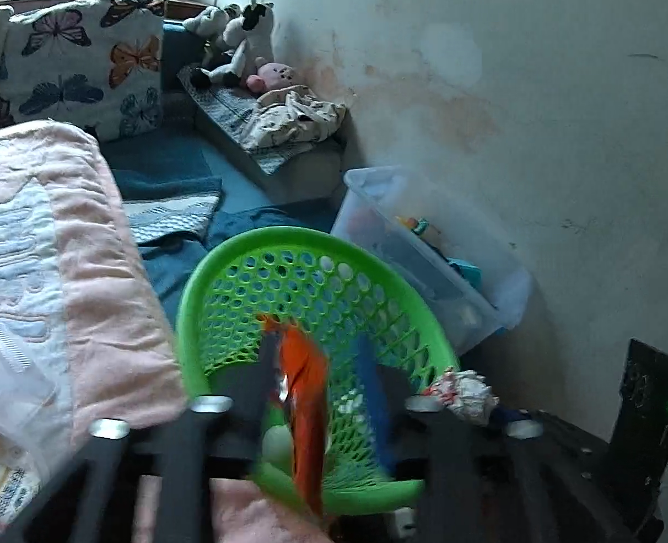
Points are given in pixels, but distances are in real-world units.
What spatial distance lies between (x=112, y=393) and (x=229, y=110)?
1.004 m

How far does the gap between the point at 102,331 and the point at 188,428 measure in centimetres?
17.3

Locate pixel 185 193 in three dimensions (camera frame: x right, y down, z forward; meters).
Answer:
(-0.380, -0.199, 0.796)

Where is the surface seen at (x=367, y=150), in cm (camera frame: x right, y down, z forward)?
(10.3, -35.7, 95.8)

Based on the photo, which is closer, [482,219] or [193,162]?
[482,219]

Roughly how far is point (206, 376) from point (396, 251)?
49.2cm

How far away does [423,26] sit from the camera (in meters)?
0.718

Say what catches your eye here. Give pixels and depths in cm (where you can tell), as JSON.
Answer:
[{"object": "orange snack wrapper", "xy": [306, 410]}, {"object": "pink blanket", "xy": [94, 234], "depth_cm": 23.6}, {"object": "green perforated basket", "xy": [204, 278], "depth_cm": 24.8}]

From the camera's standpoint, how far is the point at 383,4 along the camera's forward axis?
2.480 ft

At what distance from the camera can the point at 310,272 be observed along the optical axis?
1.236 feet

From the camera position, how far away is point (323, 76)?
97.3 cm

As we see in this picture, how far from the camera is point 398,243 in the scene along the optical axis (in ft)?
2.056

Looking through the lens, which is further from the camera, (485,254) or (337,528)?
(485,254)

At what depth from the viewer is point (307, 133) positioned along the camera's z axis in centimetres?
85.8

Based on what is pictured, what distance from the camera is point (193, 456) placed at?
6.1cm

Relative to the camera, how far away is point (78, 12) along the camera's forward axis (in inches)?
21.07

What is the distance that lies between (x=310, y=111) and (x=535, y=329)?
856mm

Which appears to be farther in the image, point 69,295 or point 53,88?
point 53,88
